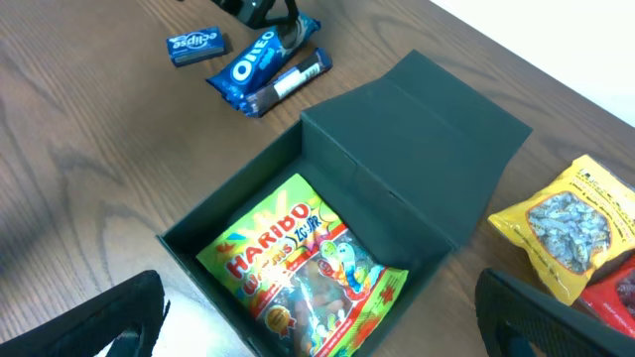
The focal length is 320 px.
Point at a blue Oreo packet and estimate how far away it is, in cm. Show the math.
Pixel: (256, 64)
Edges: (255, 43), (279, 69)
Apparent span = √((279 - 255)² + (69 - 43)²) = 35 px
Physical span ≈ 4.5 cm
Distance = focal length × physical span / apparent span = 320 × 4.5 / 35 = 41.1 cm
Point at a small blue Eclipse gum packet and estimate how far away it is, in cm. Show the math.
Pixel: (194, 46)
Edges: (169, 53), (223, 39)
Apparent span = √((223 - 169)² + (53 - 39)²) = 56 px
Physical span ≈ 7.5 cm
Distance = focal length × physical span / apparent span = 320 × 7.5 / 56 = 42.9 cm
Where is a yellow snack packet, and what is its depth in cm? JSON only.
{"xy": [571, 224], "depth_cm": 34.6}
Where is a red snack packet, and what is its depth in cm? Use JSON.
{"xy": [607, 297], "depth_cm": 32.3}
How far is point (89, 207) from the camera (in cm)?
37.2
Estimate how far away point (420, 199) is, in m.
0.306
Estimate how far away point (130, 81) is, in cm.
44.5
